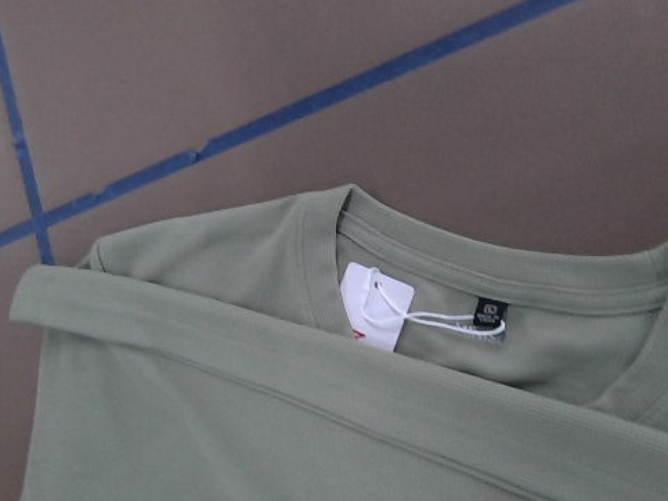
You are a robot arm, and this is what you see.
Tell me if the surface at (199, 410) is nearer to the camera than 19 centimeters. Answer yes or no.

No

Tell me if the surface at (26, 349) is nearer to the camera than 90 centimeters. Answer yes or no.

Yes

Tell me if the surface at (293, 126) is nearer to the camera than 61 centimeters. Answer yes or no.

Yes

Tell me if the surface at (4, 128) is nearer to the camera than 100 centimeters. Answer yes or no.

Yes

